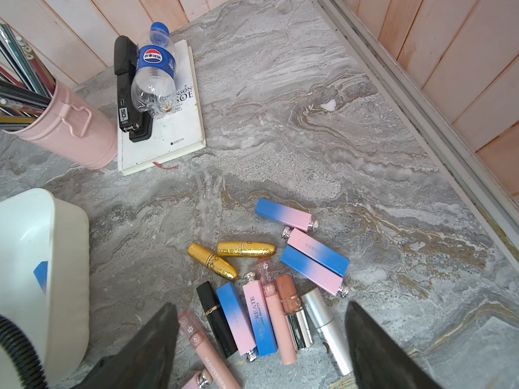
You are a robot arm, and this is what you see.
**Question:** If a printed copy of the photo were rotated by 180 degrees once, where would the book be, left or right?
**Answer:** right

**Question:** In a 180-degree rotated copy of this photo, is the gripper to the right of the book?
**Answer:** no

